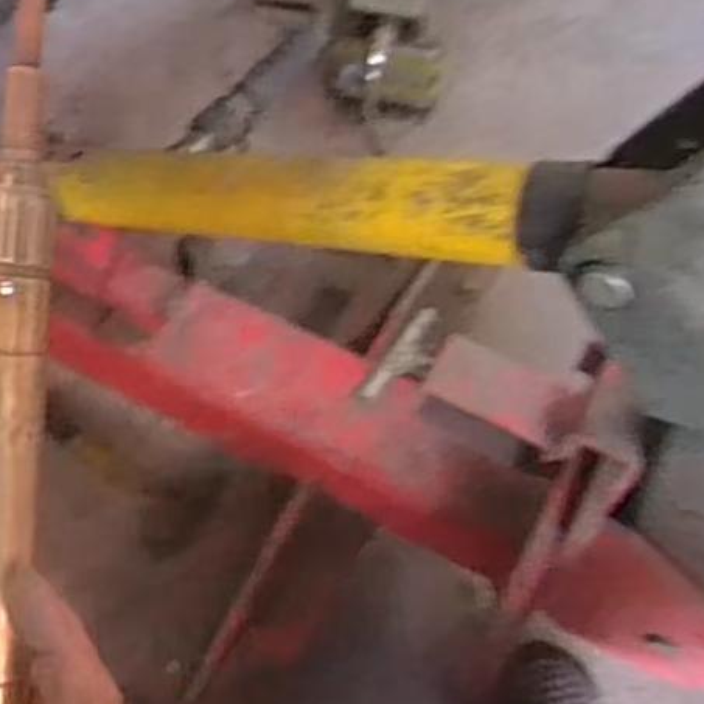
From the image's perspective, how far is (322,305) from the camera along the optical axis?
102.0 centimetres

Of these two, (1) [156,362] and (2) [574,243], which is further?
(1) [156,362]

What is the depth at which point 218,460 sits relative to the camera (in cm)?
92.6

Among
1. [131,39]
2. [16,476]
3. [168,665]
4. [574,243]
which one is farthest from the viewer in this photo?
[131,39]

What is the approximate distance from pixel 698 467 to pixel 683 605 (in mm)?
172

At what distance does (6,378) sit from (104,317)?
499 millimetres

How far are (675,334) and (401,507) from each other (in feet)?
1.139

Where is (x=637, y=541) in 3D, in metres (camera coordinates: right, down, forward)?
(0.187, 0.124, 0.637)

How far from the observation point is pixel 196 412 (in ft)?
2.642

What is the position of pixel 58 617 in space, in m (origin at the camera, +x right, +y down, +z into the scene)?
(-0.090, 0.082, 0.294)

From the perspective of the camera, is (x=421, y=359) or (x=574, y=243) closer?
(x=574, y=243)

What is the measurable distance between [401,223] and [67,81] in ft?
2.564

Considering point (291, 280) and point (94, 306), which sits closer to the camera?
point (94, 306)

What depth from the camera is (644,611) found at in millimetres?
705

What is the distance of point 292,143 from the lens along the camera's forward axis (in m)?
1.150

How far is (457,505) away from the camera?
765 mm

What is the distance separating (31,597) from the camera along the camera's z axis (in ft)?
0.966

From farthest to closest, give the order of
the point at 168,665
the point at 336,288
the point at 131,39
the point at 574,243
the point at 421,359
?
the point at 131,39, the point at 336,288, the point at 168,665, the point at 421,359, the point at 574,243

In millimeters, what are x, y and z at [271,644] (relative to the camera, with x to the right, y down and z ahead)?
(-68, 245, 809)

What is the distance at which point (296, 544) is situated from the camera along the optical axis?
810mm

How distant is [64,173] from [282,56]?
20.5cm

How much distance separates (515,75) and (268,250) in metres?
0.455

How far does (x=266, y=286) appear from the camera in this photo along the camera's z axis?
1.062m
